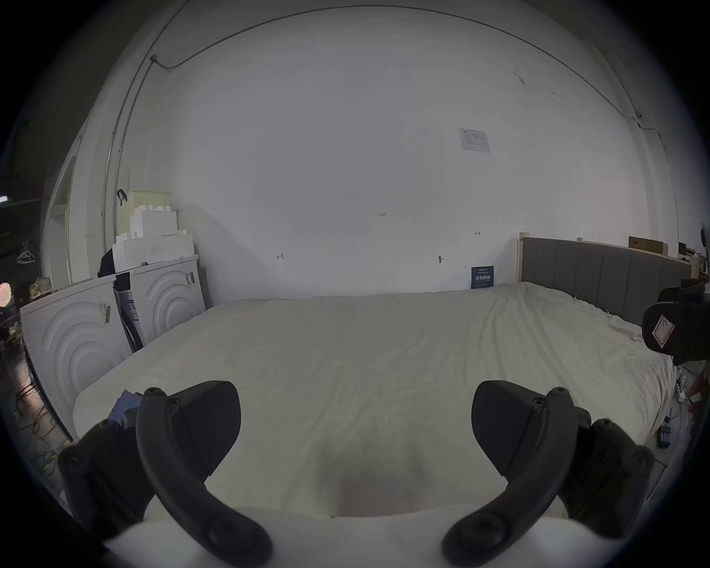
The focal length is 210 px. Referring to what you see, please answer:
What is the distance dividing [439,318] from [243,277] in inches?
47.71

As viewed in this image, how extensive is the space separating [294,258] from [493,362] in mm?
1144

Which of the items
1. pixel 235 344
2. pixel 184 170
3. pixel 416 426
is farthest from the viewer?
pixel 184 170

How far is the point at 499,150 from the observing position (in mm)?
1027

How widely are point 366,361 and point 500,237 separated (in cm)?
124.0

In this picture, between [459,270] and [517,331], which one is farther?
[459,270]

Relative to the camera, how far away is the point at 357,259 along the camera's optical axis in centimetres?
123.6

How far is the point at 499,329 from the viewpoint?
600 mm

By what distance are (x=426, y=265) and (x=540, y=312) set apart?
71.6 centimetres

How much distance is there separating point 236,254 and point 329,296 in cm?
69.2

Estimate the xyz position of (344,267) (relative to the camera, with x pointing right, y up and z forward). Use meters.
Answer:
(-0.067, 0.106, 1.249)

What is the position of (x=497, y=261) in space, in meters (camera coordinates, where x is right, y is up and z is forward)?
(0.955, 0.154, 1.199)

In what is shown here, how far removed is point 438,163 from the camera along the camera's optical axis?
3.583 ft

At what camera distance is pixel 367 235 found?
1206mm

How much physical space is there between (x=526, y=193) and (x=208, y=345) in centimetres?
201.1

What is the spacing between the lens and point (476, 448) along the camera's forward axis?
0.791ft

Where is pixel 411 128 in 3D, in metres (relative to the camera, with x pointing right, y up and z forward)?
(0.350, 0.974, 1.045)

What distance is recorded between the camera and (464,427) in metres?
0.291

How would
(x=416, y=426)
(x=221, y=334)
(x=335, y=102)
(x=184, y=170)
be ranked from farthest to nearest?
(x=184, y=170), (x=335, y=102), (x=221, y=334), (x=416, y=426)

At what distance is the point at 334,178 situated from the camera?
114.4cm

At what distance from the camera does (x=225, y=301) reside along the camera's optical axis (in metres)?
1.335

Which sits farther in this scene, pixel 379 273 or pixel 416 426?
pixel 379 273
